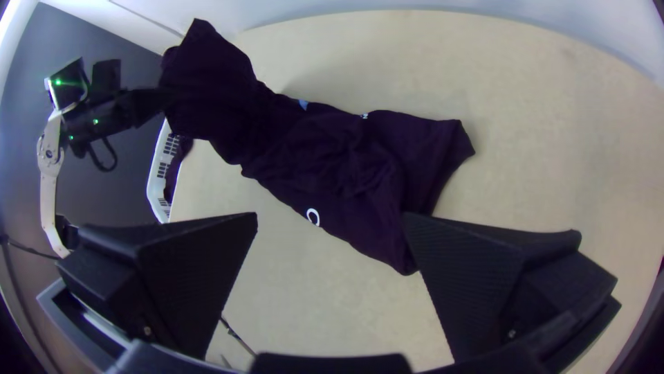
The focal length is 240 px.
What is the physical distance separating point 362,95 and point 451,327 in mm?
348

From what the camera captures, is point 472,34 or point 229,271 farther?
point 472,34

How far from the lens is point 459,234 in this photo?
0.063 meters

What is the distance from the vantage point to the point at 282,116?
365 millimetres

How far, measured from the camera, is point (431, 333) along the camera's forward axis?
0.233 m

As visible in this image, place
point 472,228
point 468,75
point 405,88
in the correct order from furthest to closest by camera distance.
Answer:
1. point 405,88
2. point 468,75
3. point 472,228

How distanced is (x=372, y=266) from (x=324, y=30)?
1.489 ft

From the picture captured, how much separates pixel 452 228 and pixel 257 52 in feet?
2.080

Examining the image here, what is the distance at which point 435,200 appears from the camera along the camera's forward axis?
0.900 ft

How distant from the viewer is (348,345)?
0.931 feet

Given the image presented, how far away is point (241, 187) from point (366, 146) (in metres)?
0.303

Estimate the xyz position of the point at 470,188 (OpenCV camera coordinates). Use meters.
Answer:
(0.171, 0.037, 0.258)

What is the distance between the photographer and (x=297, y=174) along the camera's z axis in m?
0.351

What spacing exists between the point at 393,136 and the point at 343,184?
0.092 meters

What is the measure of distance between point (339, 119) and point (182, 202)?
23.71 inches

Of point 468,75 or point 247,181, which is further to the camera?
point 247,181

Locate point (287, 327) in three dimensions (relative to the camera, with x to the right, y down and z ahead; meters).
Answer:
(-0.082, 0.307, 0.347)

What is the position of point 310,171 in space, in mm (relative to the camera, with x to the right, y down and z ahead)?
(-32, 18, 341)

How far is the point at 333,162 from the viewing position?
0.329 m

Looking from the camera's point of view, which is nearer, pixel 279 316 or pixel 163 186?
pixel 279 316

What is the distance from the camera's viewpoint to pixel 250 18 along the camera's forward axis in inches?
23.04

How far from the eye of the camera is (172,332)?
43mm

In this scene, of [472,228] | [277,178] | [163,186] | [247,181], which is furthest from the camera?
[163,186]
